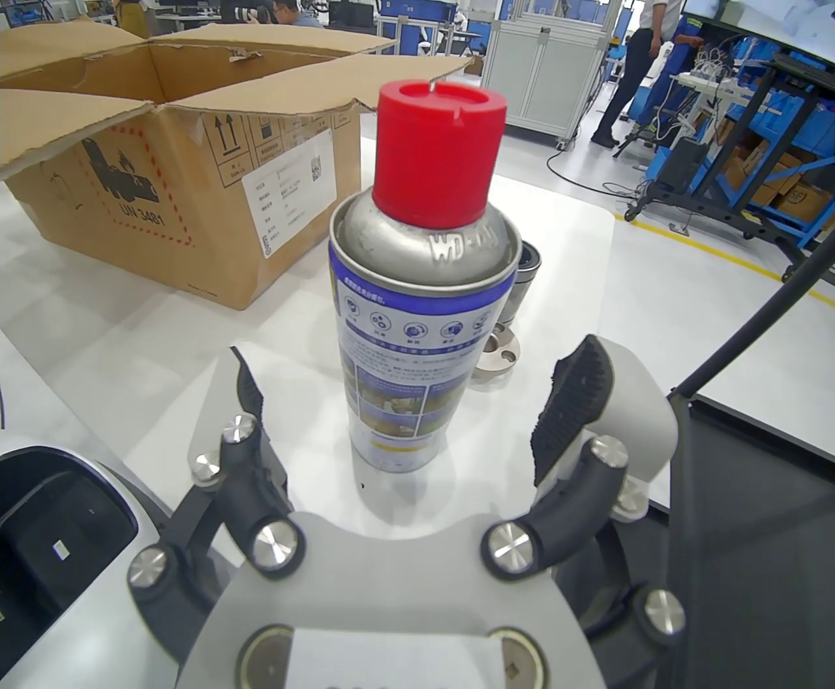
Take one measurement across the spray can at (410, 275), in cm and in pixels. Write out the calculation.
Real span: about 5.8 cm
Edge pixels: (332, 283), (517, 266)
Span in pixels = sqrt((517 - 332)^2 + (283 - 266)^2) = 186 px
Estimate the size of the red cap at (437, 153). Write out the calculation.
Real span: about 3.7 cm
Edge pixels: (429, 227), (445, 82)
Span in pixels = sqrt((445 - 429)^2 + (227 - 82)^2) = 146 px
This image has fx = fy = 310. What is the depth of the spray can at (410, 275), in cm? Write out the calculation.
Depth = focal length * real span / span in pixels = 310 * 5.8 / 186 = 9.7 cm
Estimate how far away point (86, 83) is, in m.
0.315
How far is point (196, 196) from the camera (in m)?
0.204
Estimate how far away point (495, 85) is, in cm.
273.1
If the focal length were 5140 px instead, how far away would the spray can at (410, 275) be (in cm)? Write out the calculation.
Depth = focal length * real span / span in pixels = 5140 * 5.8 / 186 = 160.3 cm
